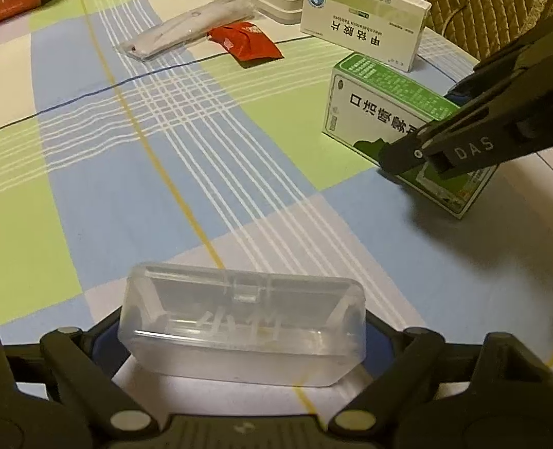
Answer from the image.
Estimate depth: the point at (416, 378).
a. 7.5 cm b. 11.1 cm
a

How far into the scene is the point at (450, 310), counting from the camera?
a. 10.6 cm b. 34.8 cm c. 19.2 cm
c

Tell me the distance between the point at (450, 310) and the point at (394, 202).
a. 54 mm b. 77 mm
b

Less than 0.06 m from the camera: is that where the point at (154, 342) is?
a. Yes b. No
b

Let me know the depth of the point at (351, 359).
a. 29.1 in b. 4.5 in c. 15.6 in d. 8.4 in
b

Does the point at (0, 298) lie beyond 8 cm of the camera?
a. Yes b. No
a

